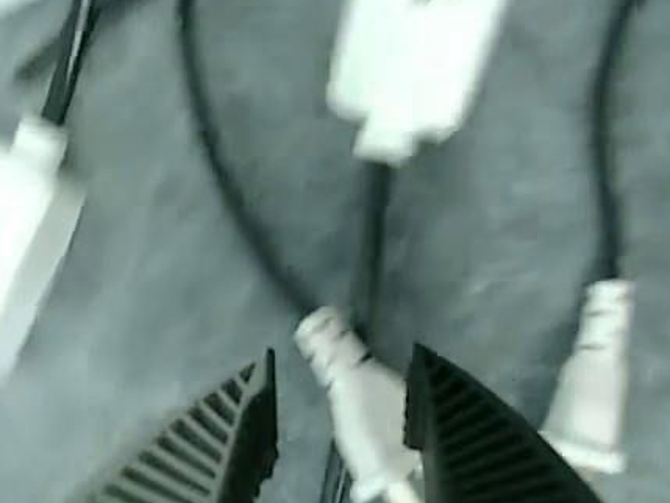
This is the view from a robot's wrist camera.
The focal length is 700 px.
In three-dimensional space, how far apart are the point at (x=406, y=267) and the point at (x=200, y=436)? Measure in cm. Number only. 7.6
In this image, which is closer: the point at (x=110, y=495) or the point at (x=461, y=264)? point at (x=110, y=495)
Judging from the image, how far is the point at (x=14, y=128) from the point at (x=523, y=202)? Measure in cm. Number only. 12.8
Which is farther away in this picture, the point at (x=578, y=152) or the point at (x=14, y=128)? point at (x=14, y=128)
Is the distance from the camera to the point at (x=200, y=436) greater than the distance to the point at (x=523, y=202)? (Y/N) N
How far from the point at (x=578, y=152) is the point at (x=461, y=264)? Measure in cm. Number only. 3.6
From the camera, how far is the point at (x=406, y=267)? Measure in cm. Number only. 16.4
